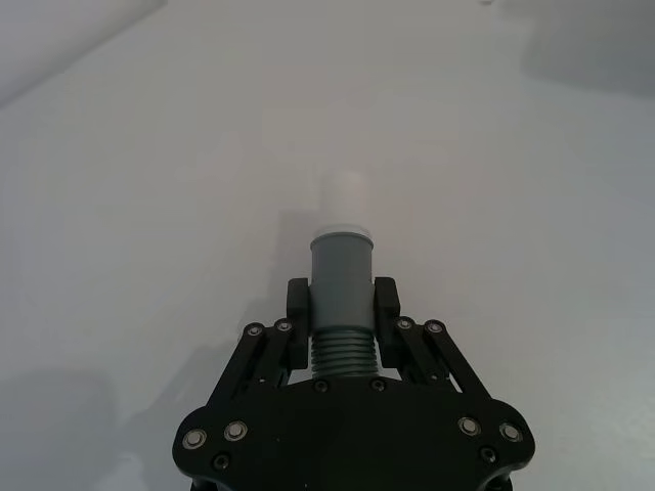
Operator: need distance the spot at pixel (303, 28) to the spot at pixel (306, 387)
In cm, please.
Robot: 25.7 cm
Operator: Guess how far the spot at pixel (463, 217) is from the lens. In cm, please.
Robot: 21.2 cm
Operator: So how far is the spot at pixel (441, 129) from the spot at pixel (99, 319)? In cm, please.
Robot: 22.0 cm
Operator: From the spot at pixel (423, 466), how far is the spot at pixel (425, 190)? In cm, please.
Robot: 15.2 cm
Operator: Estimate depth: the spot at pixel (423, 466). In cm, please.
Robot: 9.4 cm
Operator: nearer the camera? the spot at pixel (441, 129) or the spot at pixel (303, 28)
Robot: The spot at pixel (441, 129)
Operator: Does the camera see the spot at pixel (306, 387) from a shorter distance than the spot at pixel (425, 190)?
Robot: Yes
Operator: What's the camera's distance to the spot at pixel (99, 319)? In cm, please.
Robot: 21.5 cm
